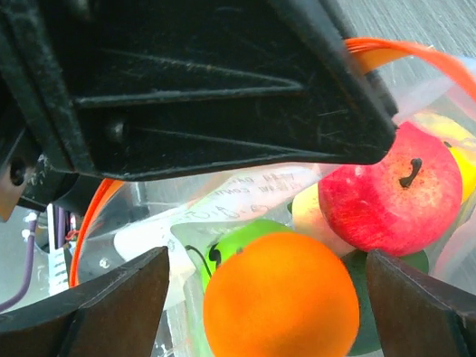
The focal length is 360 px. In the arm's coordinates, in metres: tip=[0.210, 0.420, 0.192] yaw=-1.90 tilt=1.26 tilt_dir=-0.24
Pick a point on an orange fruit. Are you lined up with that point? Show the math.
Orange fruit: pixel (280, 310)
Where the gripper would land if it went straight down: (320, 305)
Error right in the picture ≈ 0.006 m (measured in the arm's xy plane; from this camera angle, the point appears left of the landing spot)
Error up in the picture ≈ -0.022 m
Picture right, in the arm's axes = (cos(yaw), sin(yaw)) = (cos(-1.90), sin(-1.90)) = (-0.323, -0.946)
Picture up, in the arm's axes = (-sin(yaw), cos(yaw)) = (0.946, -0.323)
Move = error right × picture right + error up × picture up = 0.006 × (-0.323, -0.946) + (-0.022) × (0.946, -0.323) = (-0.023, 0.001) m
Goal = tip + move = (0.210, 0.420) + (-0.023, 0.001) = (0.187, 0.421) m
Length of the move = √((-0.023)² + 0.001²) = 0.023 m
Lined up (within 0.02 m)? 0.023 ≥ 0.02, so no
